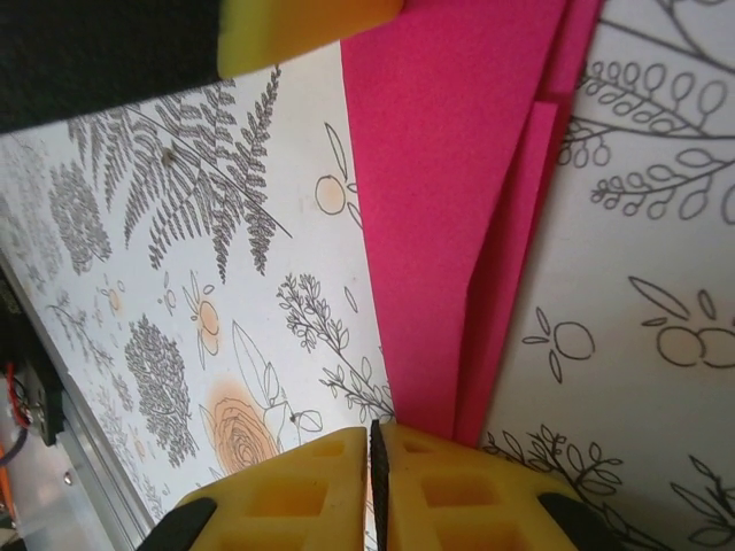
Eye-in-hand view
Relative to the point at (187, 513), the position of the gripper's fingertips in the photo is higher.
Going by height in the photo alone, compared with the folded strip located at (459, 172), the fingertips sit lower.
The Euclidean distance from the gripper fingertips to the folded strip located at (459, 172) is 5.9 cm.
